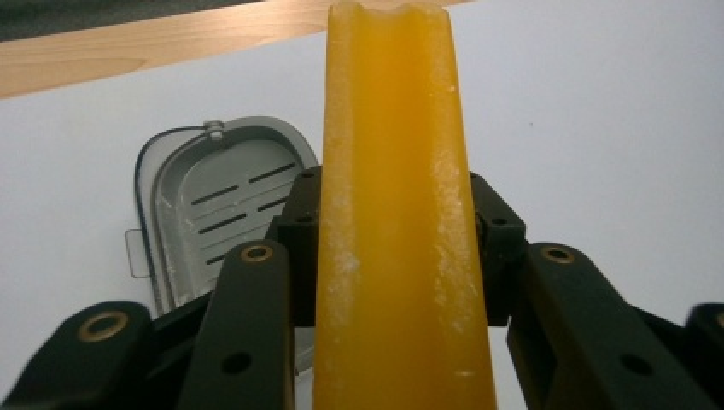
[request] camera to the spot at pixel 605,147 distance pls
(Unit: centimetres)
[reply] Approximately 30.1 cm.
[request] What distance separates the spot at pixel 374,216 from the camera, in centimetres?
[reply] I'd estimate 7.7 cm.
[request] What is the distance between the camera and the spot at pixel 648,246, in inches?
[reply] It's roughly 10.7 in from the lens.
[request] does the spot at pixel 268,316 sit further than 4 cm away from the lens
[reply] Yes.
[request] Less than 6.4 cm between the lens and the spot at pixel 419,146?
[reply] No.
